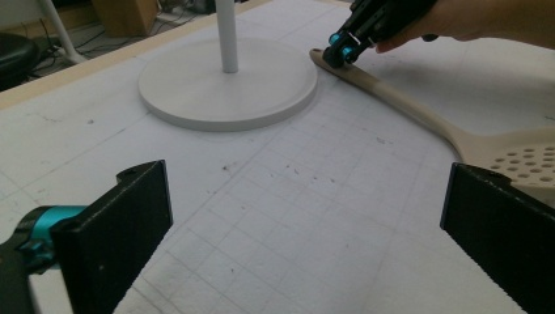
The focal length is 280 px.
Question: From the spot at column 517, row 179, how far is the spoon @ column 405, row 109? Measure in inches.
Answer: 4.6 inches.

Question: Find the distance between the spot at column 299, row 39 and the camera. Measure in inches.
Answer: 17.9 inches.

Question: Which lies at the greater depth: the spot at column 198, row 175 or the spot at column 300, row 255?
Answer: The spot at column 198, row 175.

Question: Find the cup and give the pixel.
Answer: I can't tell, because I don't see any cup.

